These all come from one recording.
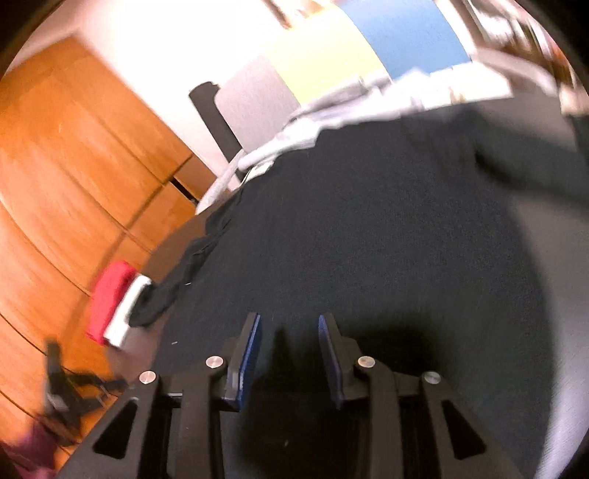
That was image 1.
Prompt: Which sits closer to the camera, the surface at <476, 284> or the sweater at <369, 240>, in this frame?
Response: Looks like the surface at <476, 284>.

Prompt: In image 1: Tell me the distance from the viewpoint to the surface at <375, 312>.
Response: I'd estimate 13.4 cm.

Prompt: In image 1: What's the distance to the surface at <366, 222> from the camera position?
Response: Close to 18.7 cm.

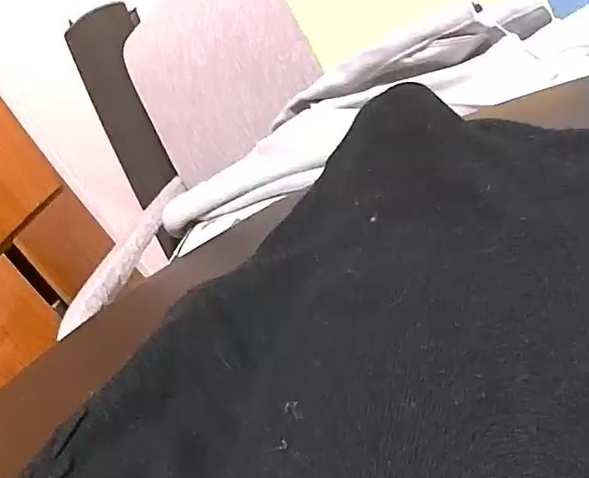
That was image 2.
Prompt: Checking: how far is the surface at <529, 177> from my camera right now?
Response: Roughly 23.0 cm from the viewpoint.

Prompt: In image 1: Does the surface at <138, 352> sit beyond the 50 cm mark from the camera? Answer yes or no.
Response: no

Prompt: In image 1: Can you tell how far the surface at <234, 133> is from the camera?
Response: I'd say 96.5 cm.

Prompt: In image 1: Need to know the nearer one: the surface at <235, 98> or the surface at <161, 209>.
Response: The surface at <235, 98>, it seems.

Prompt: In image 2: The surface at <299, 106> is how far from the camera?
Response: Its depth is about 90.6 cm.

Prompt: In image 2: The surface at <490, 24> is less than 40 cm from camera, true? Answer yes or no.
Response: no

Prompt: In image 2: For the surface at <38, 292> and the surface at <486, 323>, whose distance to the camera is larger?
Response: The surface at <38, 292>.

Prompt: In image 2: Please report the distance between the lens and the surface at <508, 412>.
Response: Close to 13.5 cm.

